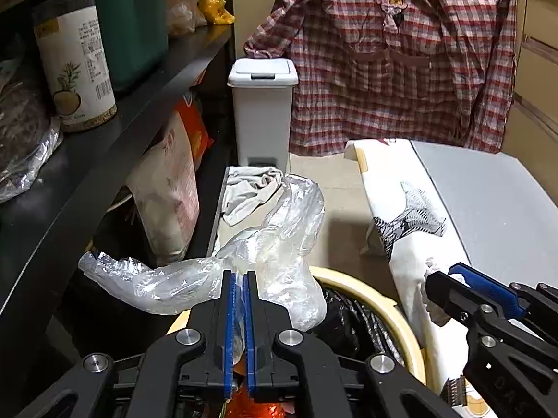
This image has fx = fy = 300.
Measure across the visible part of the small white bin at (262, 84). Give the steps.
Physical size ≈ 16.7 cm
Edges: (233, 108), (290, 115)
Size in pixels = sqrt((290 - 233)^2 + (115 - 108)^2) = 57 px
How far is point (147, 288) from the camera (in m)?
0.161
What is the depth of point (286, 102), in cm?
80.6
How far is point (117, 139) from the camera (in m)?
0.239
